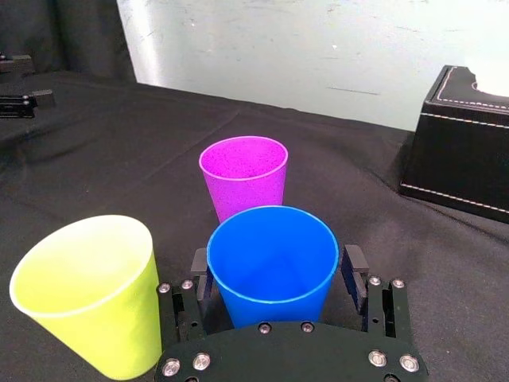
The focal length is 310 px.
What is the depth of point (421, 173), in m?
0.290
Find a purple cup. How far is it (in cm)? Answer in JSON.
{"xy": [244, 180], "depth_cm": 19.4}
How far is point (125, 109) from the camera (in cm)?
53.8
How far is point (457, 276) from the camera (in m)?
0.227
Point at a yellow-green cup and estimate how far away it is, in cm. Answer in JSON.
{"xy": [88, 294], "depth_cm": 18.4}
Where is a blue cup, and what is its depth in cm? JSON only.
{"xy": [272, 263], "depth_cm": 19.6}
